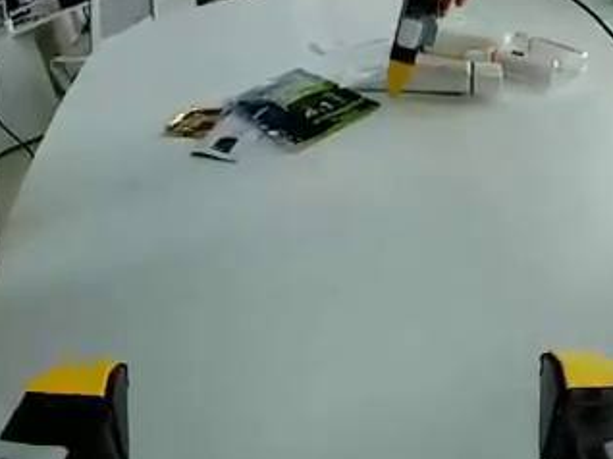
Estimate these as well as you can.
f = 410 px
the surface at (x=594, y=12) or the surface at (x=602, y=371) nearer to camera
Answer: The surface at (x=602, y=371).
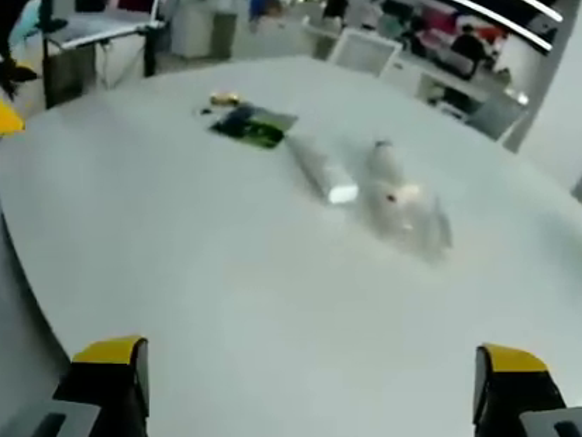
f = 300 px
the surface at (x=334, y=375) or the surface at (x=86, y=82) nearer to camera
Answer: The surface at (x=334, y=375).
